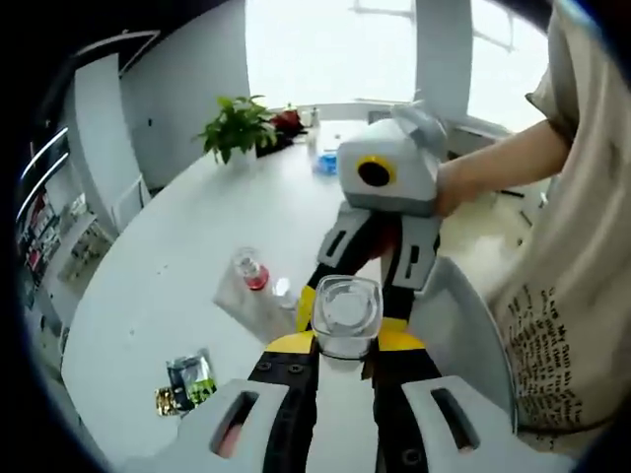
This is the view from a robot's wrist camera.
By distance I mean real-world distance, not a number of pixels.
distance from pixel column 214, row 311 to pixel column 337, row 202 is roughly 46cm
Of pixel column 214, row 311 and pixel column 399, row 194, the camera is farther from pixel column 214, row 311.
Along the camera's viewing axis, pixel column 386, row 66 is 151cm out.
Along the viewing axis, pixel column 337, row 202 lies beyond pixel column 452, row 294 by 38cm.
